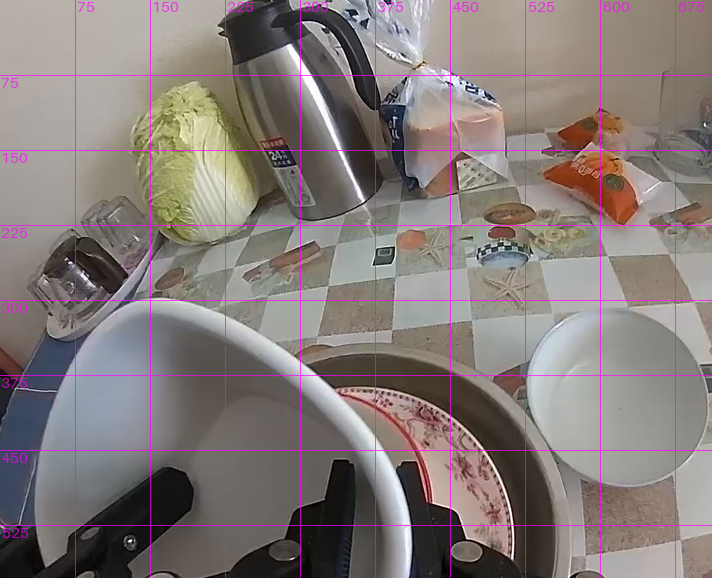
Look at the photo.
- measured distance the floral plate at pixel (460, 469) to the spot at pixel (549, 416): 2.6 inches
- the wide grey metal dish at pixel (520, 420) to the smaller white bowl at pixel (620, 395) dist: 3.4 inches
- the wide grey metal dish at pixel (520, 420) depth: 7.4 inches
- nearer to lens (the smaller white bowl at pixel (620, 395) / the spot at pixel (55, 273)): the smaller white bowl at pixel (620, 395)
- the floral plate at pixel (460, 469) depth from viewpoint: 7.7 inches
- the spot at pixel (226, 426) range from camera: 5.3 inches
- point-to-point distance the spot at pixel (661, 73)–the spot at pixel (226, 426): 25.4 inches
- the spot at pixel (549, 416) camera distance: 8.3 inches
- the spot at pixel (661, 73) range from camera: 15.4 inches
